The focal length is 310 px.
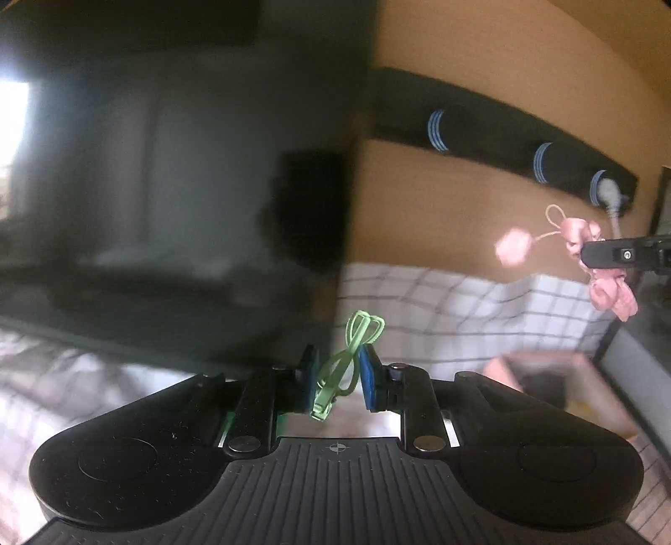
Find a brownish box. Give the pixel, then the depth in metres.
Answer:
[550, 377], 0.330 metres

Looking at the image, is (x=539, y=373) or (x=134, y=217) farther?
(x=539, y=373)

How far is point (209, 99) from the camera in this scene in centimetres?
18.1

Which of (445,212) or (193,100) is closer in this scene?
(193,100)

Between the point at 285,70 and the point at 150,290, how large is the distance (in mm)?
198

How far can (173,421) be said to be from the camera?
63 mm

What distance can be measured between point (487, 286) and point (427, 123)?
0.684 ft

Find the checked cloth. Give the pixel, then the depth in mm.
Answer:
(445, 302), 383 mm

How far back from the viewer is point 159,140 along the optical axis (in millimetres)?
185

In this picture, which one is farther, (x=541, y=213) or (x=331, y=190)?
(x=541, y=213)

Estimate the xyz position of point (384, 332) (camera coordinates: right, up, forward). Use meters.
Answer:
(0.056, -0.065, 0.365)

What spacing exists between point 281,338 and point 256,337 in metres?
0.02

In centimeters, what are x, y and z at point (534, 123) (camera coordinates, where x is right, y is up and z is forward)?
(24.8, 19.3, 29.9)

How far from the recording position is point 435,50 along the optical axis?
267 mm

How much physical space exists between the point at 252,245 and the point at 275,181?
4.8cm

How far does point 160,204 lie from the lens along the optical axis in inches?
7.87

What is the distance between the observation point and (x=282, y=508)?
4.1 cm

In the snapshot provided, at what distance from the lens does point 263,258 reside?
0.22 meters

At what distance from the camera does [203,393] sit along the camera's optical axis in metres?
0.08
